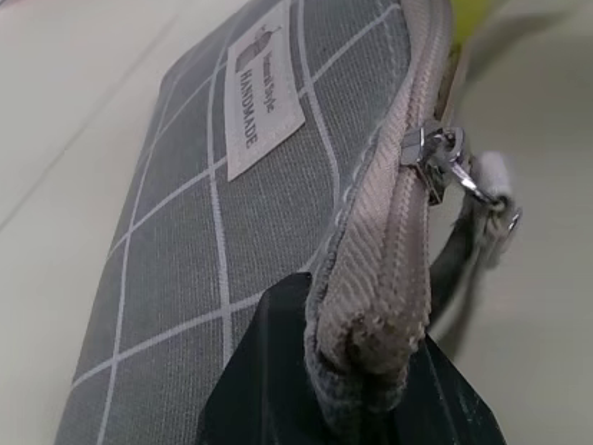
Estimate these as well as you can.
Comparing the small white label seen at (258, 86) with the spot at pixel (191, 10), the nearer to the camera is the small white label seen at (258, 86).
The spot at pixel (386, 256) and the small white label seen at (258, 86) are 0.101 m apart.
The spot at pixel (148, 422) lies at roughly 0.115 m from the camera.
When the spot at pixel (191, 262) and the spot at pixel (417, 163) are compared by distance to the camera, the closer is the spot at pixel (417, 163).
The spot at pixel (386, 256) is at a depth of 0.068 m.
